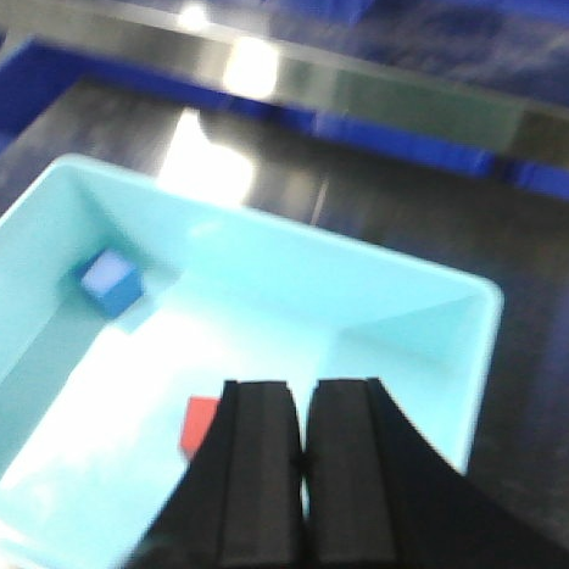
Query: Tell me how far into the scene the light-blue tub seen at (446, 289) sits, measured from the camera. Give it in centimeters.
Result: 38.3 centimeters
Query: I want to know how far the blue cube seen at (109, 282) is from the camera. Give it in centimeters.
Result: 45.8 centimeters
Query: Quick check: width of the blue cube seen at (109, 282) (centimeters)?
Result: 4.1 centimeters
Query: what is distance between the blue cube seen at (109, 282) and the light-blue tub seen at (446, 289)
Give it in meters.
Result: 0.249 meters
